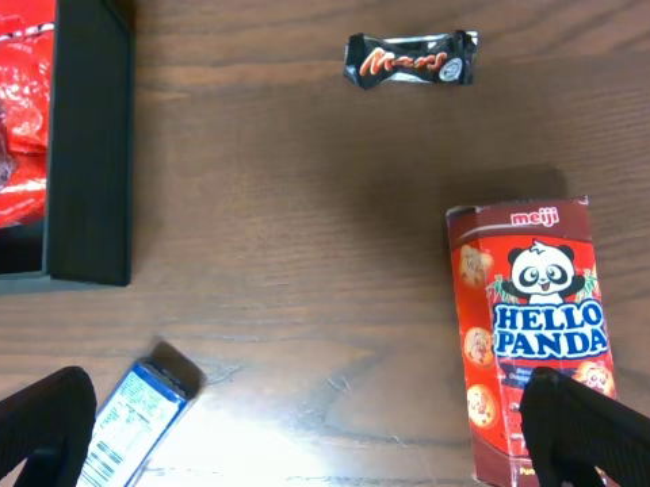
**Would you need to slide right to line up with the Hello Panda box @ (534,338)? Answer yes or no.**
Yes.

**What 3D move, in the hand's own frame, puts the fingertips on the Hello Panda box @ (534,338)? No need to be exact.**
11 cm right, 6 cm down and 11 cm forward.

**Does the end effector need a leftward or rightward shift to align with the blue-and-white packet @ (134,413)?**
Left.

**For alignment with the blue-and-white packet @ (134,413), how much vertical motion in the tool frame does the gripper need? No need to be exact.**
12 cm down.

